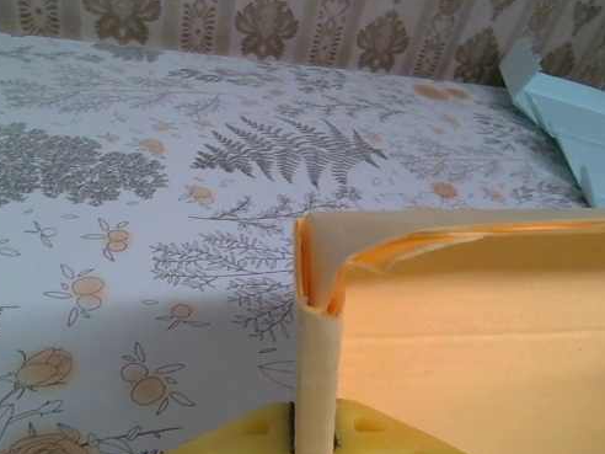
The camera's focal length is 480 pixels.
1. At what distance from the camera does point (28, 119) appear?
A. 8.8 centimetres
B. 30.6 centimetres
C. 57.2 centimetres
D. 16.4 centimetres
B
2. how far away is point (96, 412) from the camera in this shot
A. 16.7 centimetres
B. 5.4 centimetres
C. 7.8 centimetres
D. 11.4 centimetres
A
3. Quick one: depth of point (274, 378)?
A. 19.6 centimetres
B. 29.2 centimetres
A
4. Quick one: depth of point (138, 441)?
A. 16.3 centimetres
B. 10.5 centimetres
A
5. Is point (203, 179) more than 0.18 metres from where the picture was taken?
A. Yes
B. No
A
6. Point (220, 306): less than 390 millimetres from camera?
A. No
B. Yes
B
